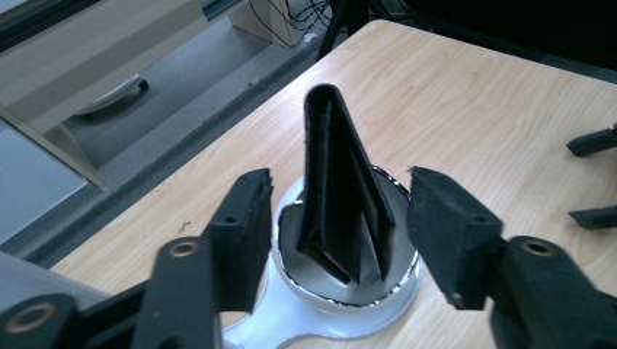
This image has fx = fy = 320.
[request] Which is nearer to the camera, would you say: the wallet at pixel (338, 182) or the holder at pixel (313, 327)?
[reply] the wallet
